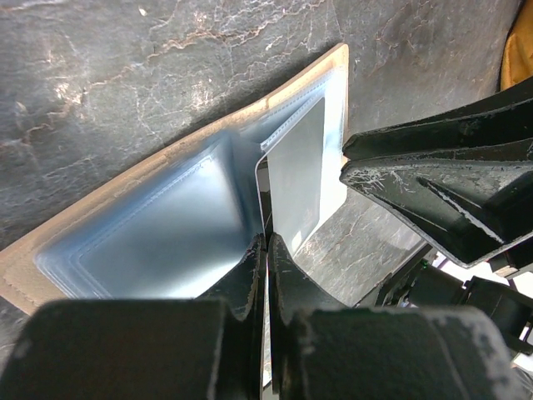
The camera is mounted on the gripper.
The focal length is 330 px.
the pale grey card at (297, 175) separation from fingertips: 3.4 centimeters
